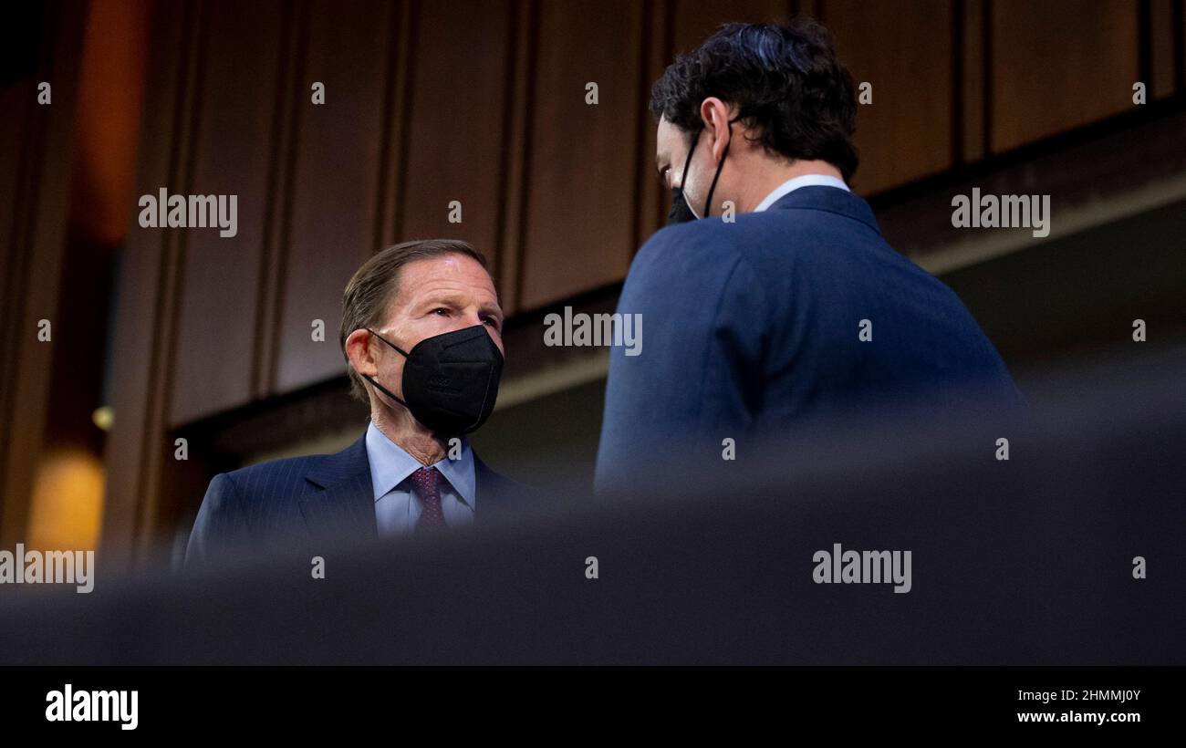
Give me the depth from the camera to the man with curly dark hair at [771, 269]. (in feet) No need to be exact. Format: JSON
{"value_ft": 7}
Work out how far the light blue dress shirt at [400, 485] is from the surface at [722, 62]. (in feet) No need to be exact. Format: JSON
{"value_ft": 2}
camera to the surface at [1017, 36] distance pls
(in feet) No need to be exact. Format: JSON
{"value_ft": 12}
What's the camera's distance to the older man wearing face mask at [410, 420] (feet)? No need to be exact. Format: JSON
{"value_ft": 9}
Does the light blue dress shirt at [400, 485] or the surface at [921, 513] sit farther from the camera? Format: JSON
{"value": "light blue dress shirt at [400, 485]"}
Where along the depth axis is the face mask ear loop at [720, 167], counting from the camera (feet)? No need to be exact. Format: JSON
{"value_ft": 8}
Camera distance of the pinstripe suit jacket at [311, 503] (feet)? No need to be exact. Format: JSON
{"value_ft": 8}
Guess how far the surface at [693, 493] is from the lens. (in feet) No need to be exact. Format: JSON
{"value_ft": 7}
